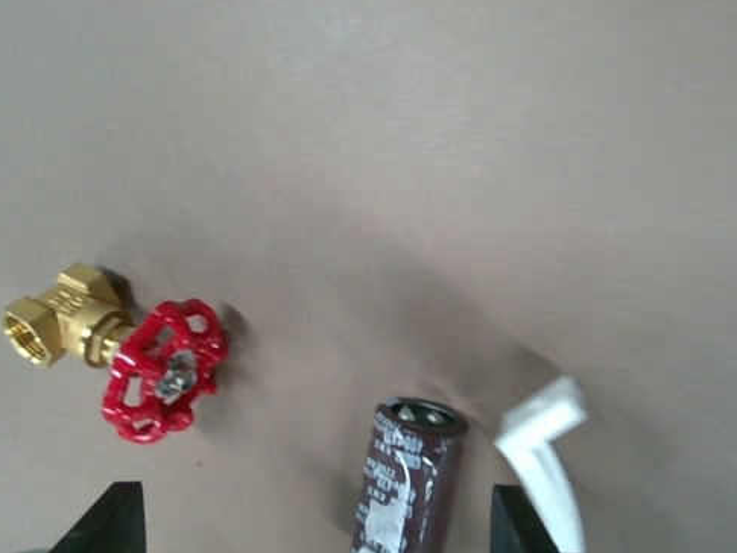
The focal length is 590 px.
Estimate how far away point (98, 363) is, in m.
0.206
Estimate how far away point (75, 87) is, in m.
0.226
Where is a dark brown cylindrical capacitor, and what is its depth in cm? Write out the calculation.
Position in the image: (403, 503)
Edge pixels: (361, 495), (449, 513)
Size in pixels = √((449 − 361)² + (513 − 495)²) = 90 px
Physical size ≈ 2.8 cm
Depth = focal length × physical size ÷ size in pixels = 590 × 2.8 ÷ 90 = 18.4 cm
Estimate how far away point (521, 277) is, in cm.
18.9
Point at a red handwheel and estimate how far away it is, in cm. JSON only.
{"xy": [120, 354], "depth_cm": 17.9}
